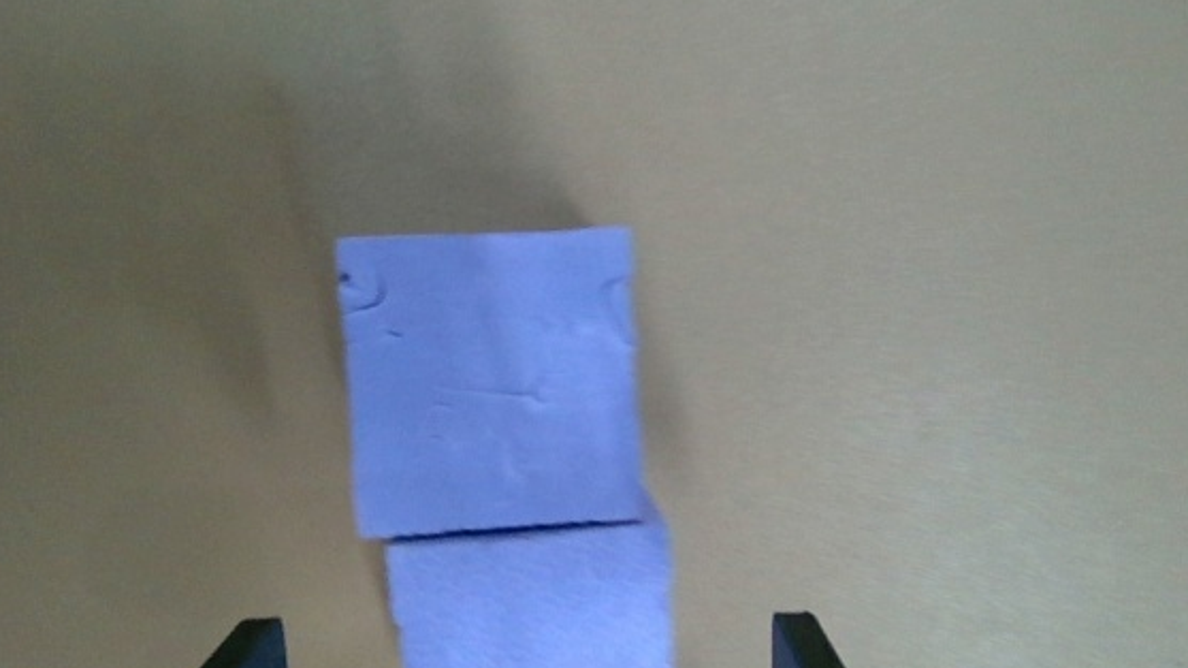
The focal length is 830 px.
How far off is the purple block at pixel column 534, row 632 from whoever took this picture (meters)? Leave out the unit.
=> 0.169
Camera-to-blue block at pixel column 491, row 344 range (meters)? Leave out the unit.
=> 0.167
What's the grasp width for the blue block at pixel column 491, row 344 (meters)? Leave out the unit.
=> 0.057
